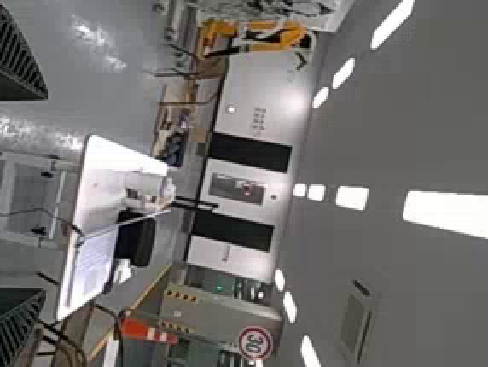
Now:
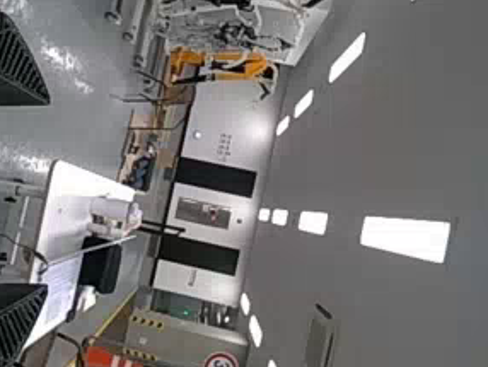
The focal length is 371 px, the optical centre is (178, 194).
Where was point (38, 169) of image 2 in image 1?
[73, 146]
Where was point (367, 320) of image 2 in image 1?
[408, 297]
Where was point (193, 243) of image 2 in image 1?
[227, 219]
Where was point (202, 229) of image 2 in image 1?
[236, 205]
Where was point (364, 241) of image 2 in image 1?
[407, 217]
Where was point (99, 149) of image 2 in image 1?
[132, 125]
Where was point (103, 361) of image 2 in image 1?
[139, 332]
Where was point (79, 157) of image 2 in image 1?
[112, 133]
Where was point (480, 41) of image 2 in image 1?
out of view
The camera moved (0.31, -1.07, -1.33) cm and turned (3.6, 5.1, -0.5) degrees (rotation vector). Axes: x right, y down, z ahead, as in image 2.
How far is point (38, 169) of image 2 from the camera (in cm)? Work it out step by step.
Match in image 1: (73, 146)
Lens distortion: small
Without the rotation = (73, 146) rotated by (-3.6, -5.1, 0.5) degrees = (37, 167)
Disparity in y = 167 - 169 = -2 px, too small to triangulate
Estimated depth ≈ 258.7 cm
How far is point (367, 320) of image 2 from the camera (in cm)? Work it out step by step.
Match in image 1: (408, 297)
Lens distortion: small
Without the rotation = (408, 297) rotated by (-3.6, -5.1, 0.5) degrees = (367, 319)
Disparity in y = 319 - 320 = -1 px, too small to triangulate
Estimated depth ≈ 306.5 cm
